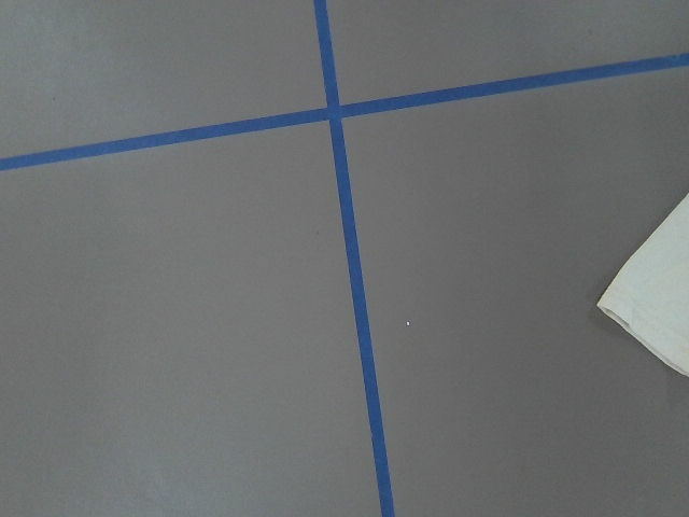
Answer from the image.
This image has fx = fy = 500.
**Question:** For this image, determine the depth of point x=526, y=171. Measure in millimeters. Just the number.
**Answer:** 390

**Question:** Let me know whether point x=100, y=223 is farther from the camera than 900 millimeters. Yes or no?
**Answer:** no

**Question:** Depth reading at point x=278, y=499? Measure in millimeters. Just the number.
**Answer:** 381

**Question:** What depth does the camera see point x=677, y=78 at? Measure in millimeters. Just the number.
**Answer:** 388

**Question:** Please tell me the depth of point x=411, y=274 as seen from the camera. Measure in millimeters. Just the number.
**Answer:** 387

